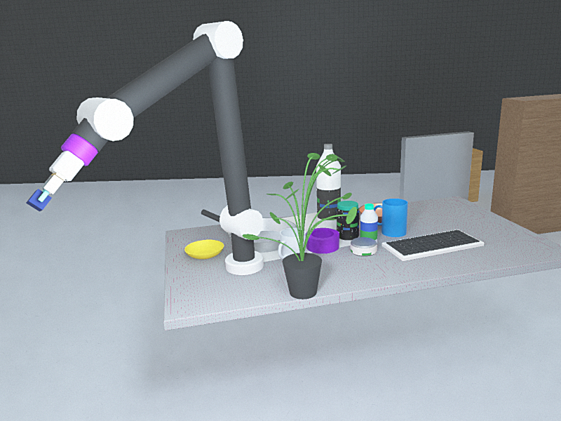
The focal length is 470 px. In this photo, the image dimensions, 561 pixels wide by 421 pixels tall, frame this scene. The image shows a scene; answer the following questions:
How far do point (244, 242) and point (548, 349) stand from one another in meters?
1.565

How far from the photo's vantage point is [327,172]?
1.143m

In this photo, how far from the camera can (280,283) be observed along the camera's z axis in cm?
134.7

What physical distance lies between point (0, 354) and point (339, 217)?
179.5 cm

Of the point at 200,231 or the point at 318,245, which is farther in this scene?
the point at 200,231

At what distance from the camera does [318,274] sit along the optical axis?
124.7 cm

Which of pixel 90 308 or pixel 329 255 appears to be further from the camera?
pixel 90 308

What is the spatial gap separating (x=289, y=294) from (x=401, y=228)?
548mm

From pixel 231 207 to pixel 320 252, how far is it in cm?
35.4

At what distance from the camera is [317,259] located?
1261mm

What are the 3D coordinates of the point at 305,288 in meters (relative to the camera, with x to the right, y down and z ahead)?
(0.066, 0.206, 1.239)

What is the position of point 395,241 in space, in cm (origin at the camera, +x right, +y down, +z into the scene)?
(38.2, 10.4, 155.5)

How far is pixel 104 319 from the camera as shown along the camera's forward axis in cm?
249.3

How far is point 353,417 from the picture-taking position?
175.6 cm

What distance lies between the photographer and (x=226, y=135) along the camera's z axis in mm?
1279

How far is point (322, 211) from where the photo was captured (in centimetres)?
170.4

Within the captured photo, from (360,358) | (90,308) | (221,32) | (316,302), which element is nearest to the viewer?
(221,32)
